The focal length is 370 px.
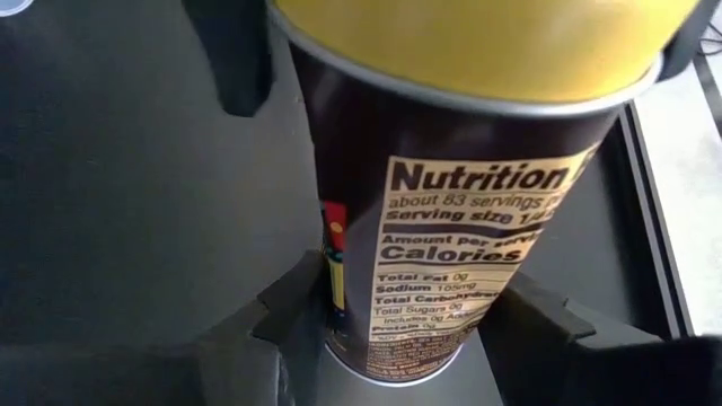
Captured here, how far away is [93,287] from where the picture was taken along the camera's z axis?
9.59 inches

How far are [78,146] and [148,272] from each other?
0.382ft

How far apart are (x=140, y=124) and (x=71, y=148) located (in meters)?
0.051

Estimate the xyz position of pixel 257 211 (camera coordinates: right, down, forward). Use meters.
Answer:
(-0.081, 0.005, 0.275)

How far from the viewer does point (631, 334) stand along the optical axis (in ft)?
0.202

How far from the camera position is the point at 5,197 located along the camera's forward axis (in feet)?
0.840

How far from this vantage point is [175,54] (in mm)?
312

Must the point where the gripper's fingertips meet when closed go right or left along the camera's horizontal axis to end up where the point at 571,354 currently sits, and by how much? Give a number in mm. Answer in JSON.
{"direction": "right", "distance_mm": 24}

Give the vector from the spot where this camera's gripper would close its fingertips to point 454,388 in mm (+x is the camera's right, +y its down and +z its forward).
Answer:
(50, 107, 140)

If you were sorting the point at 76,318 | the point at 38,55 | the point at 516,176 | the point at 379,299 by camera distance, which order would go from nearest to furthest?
1. the point at 516,176
2. the point at 379,299
3. the point at 76,318
4. the point at 38,55

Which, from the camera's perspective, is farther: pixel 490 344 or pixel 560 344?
pixel 490 344

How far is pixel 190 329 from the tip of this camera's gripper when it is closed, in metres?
0.195

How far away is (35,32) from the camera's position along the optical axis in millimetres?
303

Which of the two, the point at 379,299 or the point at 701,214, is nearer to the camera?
the point at 379,299

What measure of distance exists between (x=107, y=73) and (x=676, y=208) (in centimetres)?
48.6

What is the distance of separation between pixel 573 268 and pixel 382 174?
11.43 inches

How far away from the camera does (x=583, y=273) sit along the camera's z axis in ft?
0.947

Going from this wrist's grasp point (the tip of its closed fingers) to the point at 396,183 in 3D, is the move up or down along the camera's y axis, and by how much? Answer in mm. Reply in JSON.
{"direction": "up", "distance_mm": 22}

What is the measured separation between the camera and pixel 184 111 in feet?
0.969

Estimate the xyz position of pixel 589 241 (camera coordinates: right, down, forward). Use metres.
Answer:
(0.184, 0.030, 0.299)

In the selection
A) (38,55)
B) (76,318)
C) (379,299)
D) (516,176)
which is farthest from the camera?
(38,55)

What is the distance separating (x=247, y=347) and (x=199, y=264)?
226mm

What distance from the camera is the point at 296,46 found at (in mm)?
48

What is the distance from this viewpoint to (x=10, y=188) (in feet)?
0.848

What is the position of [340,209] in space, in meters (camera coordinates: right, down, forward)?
(-0.005, 0.001, 0.065)

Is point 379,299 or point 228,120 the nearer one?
point 379,299

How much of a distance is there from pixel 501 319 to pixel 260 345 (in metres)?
0.055
